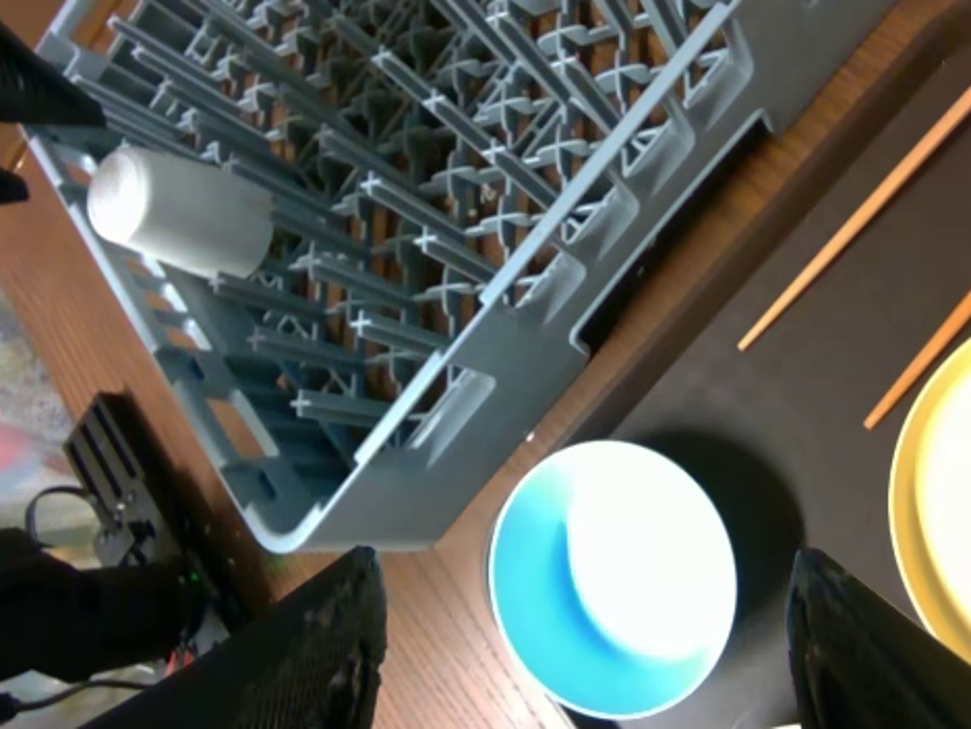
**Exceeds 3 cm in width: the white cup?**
Yes

